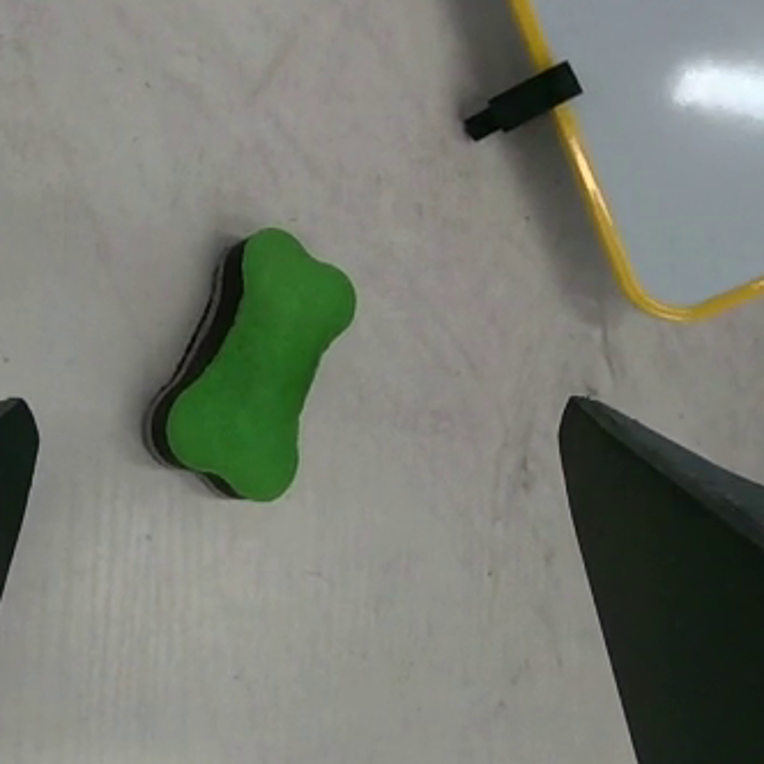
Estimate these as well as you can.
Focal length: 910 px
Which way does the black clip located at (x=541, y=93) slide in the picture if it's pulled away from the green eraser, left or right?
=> Right.
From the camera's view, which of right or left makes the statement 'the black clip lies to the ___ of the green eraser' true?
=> Right.
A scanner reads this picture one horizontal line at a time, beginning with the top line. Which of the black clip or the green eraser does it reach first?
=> The black clip.
